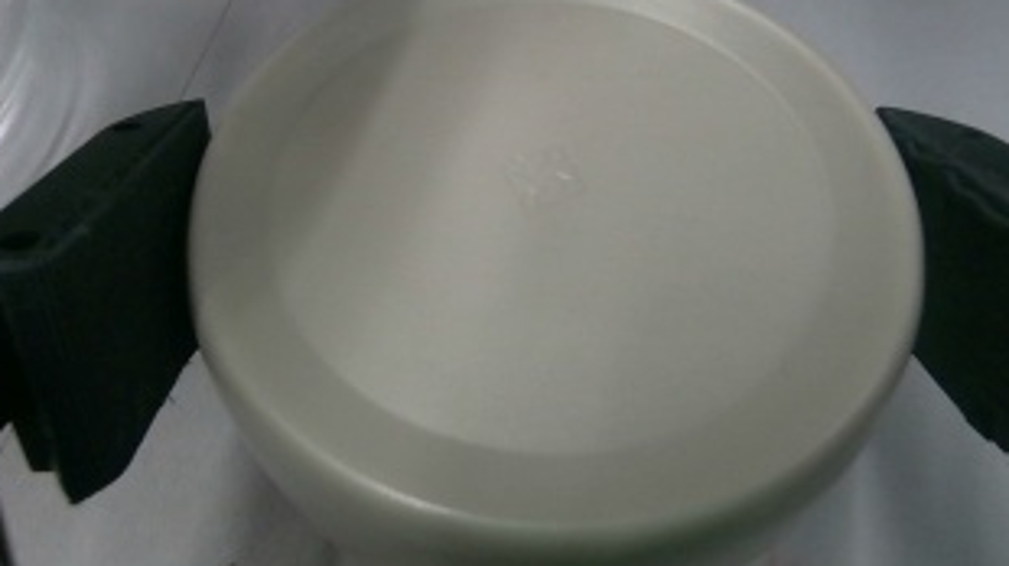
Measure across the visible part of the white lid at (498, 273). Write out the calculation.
Physical span ≈ 7.5 cm
Edges: (193, 273), (919, 273)
Span in pixels = 919 - 193 = 726 px
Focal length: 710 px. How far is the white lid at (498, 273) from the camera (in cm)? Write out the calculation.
Depth = focal length × physical span / span in pixels = 710 × 7.5 / 726 = 7.3 cm
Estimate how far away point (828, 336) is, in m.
0.07
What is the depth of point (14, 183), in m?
0.13
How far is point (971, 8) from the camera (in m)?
0.14
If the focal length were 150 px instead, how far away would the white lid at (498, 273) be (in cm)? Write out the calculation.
Depth = focal length × physical span / span in pixels = 150 × 7.5 / 726 = 1.5 cm
